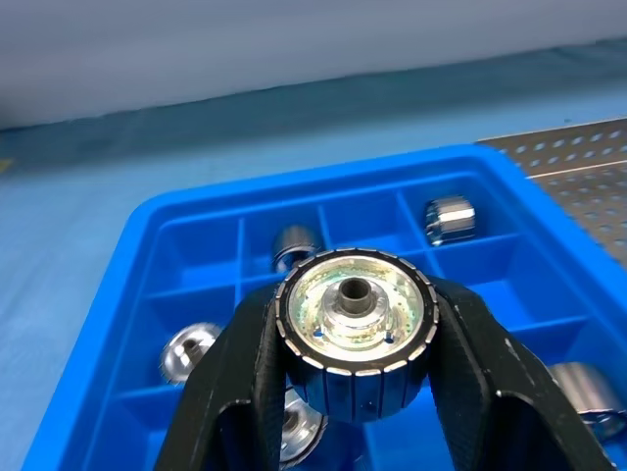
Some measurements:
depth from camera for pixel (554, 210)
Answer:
19.3 centimeters
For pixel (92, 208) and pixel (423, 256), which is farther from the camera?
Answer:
Pixel (92, 208)
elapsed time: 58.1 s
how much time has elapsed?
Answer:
58.1 seconds have elapsed.
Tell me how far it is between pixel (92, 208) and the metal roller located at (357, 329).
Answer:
32.9 centimeters
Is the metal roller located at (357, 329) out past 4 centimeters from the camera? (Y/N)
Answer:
Y
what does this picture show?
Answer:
a black gripper holding a round metal part with a ridged rim above a blue compartment tray that has more shiny metal parts in it.
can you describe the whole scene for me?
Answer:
two black gripper fingers are holding a round metal part with a hollow post in its middle. below it is a bright blue tray split into compartments, some empty and some with a shiny metal piece inside. the tray sits on a blue surface, with a perforated metal panel off to the right and a plain pale backdrop behind.
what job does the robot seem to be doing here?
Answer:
it seems to be picking metal parts out of a divided tray or placing them into it.
